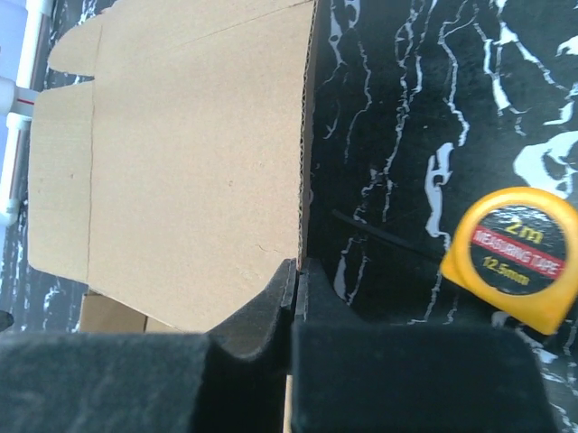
### Which one is more in the foreground, the spot at (x=9, y=199) or the spot at (x=79, y=248)?
The spot at (x=79, y=248) is in front.

### Please verify whether the lens is less than 0.3 m from the spot at (x=390, y=24).
Yes.

### What distance is there between the spot at (x=196, y=318) and the spot at (x=9, y=199)? Measure in metres. Round it.
Estimated: 0.62 m.

### distance camera the spot at (x=449, y=250)
Measure in metres. Round it.
0.19 m or so.

### The spot at (x=162, y=268) is less than 0.1 m from camera, true?
No.

### What is the Euclidean distance between the spot at (x=533, y=261) and the spot at (x=79, y=248)? Measure in metres. Round it.
Looks like 0.34 m.

### What is the distance between the spot at (x=390, y=24) and the spot at (x=162, y=268), measured point to point? Measure in metres. Round it.
Around 0.21 m.

